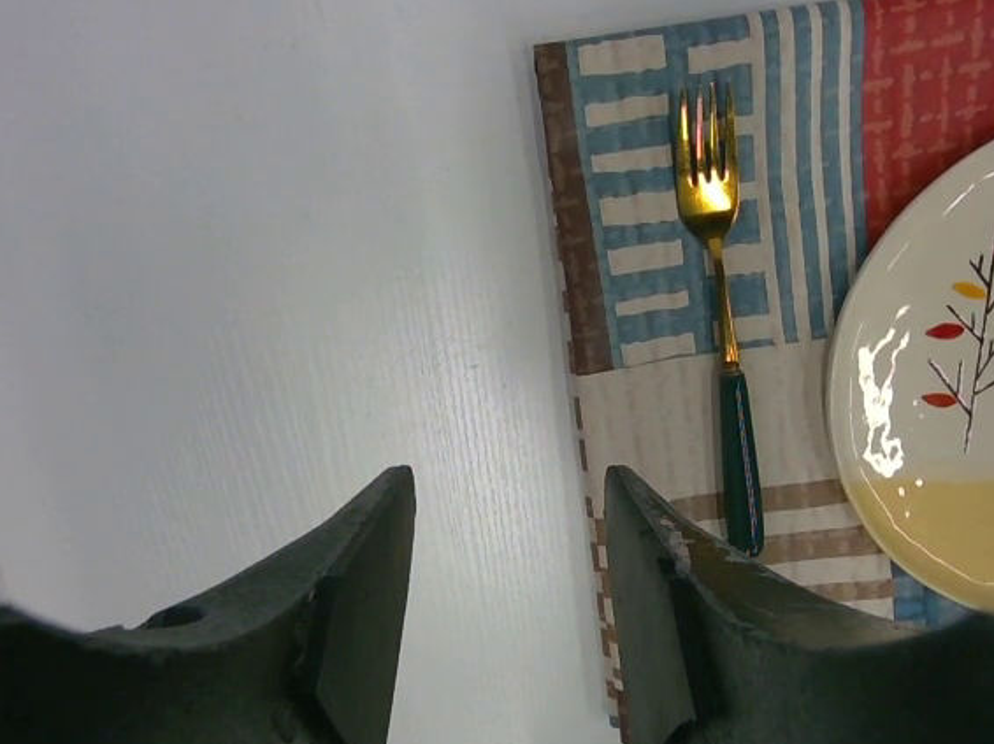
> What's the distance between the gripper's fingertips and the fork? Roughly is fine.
It's 18 centimetres.
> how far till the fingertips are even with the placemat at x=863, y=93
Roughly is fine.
Around 17 centimetres to go.
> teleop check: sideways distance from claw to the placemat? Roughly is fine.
My estimate is 13 centimetres right.
